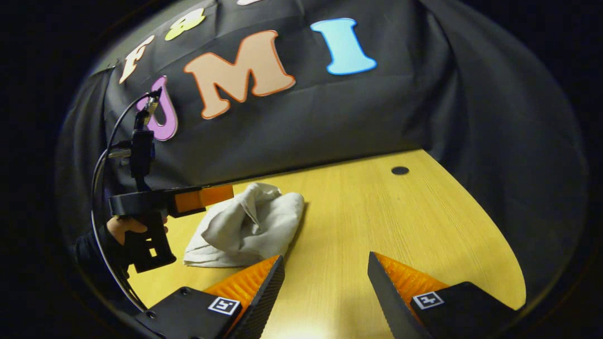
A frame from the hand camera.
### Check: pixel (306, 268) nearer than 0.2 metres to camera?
No.

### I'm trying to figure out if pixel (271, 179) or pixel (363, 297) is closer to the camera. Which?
Pixel (363, 297).

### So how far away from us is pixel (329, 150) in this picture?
0.630 metres.

